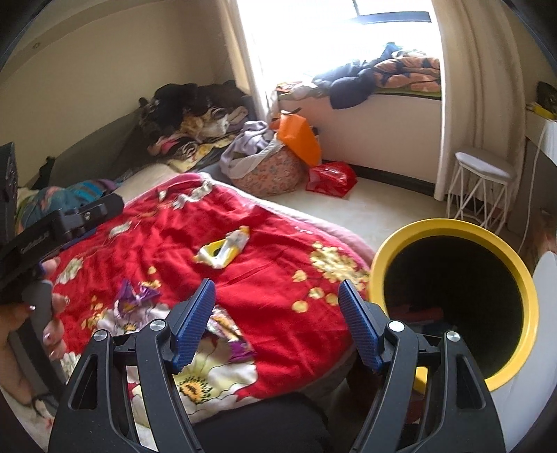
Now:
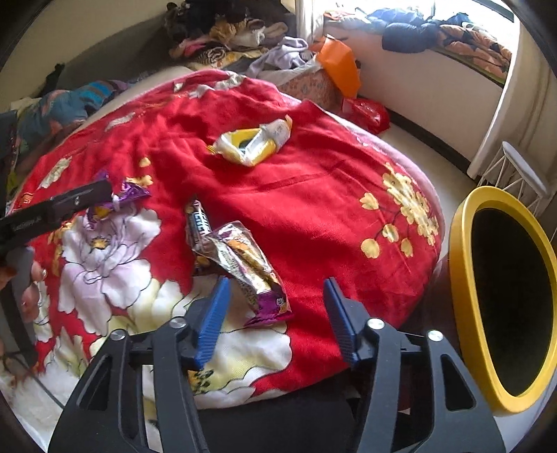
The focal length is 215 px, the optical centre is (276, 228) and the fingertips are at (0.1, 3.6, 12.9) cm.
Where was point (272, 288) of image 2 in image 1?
[238, 338]
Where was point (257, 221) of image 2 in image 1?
[228, 304]
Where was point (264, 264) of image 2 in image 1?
[233, 326]
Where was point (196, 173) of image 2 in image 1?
[188, 278]
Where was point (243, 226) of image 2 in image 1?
[221, 307]
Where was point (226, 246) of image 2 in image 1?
[211, 319]
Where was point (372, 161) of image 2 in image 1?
[302, 245]
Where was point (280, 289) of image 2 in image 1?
[243, 338]
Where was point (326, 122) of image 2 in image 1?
[272, 220]
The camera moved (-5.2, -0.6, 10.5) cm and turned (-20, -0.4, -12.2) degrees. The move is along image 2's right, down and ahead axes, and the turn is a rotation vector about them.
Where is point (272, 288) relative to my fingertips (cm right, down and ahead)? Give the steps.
In image 1: (238, 338)
Lens distortion: too large to triangulate
Estimated depth ≈ 12.3 cm
Right of the camera = (x - centre x) * depth / focal length = (272 - 276) * 12.3 / 215 = -0.2 cm
Down from the camera = (y - centre y) * depth / focal length = (288 - 228) * 12.3 / 215 = 3.4 cm
From the fingertips = (right, down, depth) - fingertips = (-0.2, 3.4, 12.3) - (0.1, 3.6, 12.9) = (-0.3, -0.2, -0.6) cm
Between the fingers? yes
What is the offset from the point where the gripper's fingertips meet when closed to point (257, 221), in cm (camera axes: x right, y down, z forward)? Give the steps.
In image 1: (228, 304)
Lens distortion: too large to triangulate
Estimated depth ≈ 15.7 cm
Right of the camera = (x - centre x) * depth / focal length = (257 - 276) * 15.7 / 215 = -1.4 cm
Down from the camera = (y - centre y) * depth / focal length = (221 - 228) * 15.7 / 215 = -0.5 cm
From the fingertips = (right, down, depth) - fingertips = (-1.4, -0.5, 15.7) - (0.1, 3.6, 12.9) = (-1.5, -4.1, 2.8) cm
Between the fingers? no
